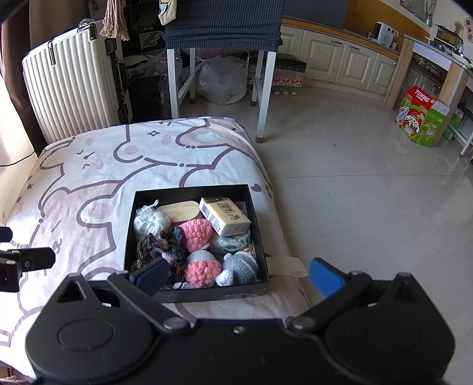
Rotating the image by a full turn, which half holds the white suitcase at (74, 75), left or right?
left
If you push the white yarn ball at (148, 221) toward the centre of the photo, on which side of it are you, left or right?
left
